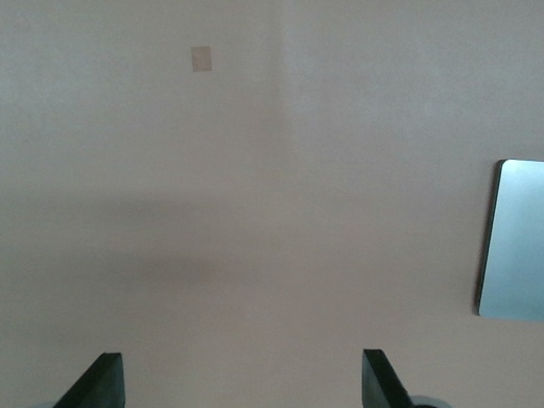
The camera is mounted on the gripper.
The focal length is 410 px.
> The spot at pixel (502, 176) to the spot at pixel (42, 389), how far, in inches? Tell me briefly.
Between the spot at pixel (502, 176) and the spot at pixel (42, 389), the distance is 27.5in.
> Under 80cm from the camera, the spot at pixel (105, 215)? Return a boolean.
true
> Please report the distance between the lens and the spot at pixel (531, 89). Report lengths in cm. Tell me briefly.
The distance between the lens and the spot at pixel (531, 89) is 49.2cm.
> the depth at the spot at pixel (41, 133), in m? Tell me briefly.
The spot at pixel (41, 133) lies at roughly 0.521m from the camera.
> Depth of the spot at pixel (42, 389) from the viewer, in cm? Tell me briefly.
From the lens, the spot at pixel (42, 389) is about 58.3cm away.
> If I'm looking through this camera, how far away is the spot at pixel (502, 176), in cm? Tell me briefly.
From the viewpoint of this photo, the spot at pixel (502, 176) is 50.5cm away.
